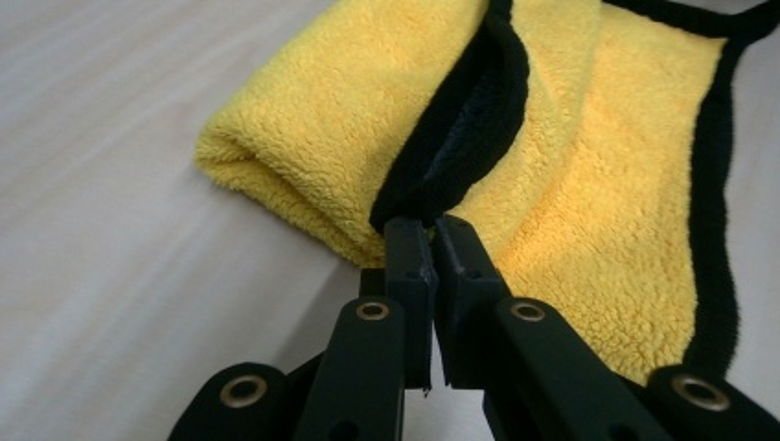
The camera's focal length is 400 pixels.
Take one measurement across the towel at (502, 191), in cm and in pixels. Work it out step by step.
Actual size ≈ 17.4 cm
Edge pixels: (243, 191), (722, 191)
Size in the image = 722 - 243 = 479 px
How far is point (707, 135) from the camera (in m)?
0.166
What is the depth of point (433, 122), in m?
0.128
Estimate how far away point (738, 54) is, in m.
0.193
